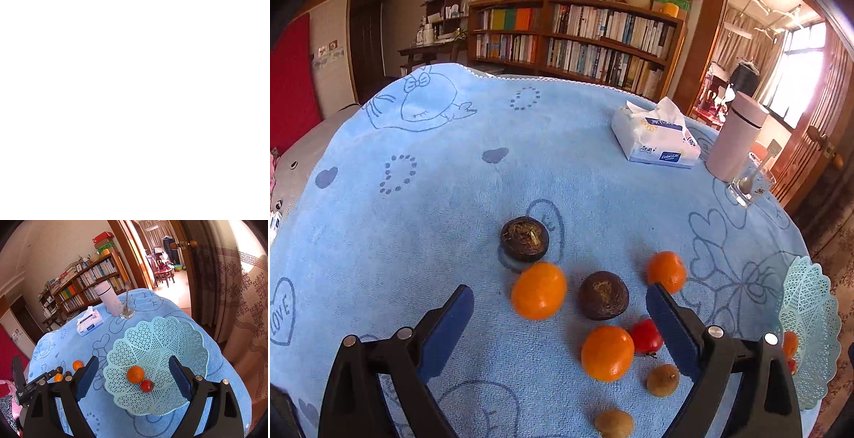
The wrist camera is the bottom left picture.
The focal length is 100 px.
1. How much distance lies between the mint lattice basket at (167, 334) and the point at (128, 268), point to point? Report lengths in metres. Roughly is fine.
1.32 metres
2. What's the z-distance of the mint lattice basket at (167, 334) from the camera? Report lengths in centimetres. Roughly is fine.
24 centimetres
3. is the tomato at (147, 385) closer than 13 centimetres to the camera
no
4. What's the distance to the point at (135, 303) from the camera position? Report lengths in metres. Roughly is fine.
0.46 metres
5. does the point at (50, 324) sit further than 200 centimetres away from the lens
yes
